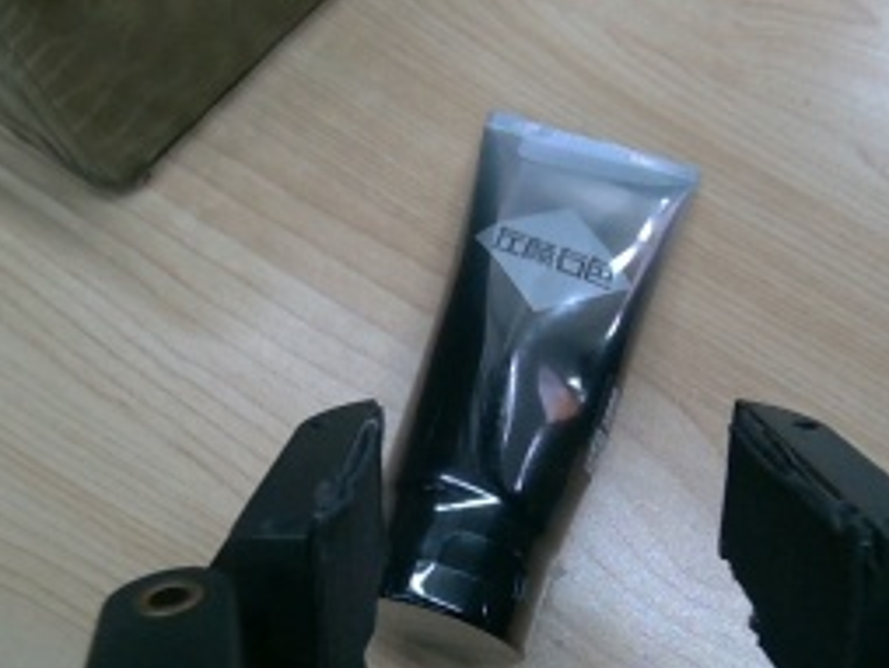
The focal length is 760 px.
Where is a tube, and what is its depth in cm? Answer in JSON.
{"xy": [579, 197], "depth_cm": 19.3}
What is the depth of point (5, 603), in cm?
17.5
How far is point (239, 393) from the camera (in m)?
0.19
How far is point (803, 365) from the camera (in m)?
0.19
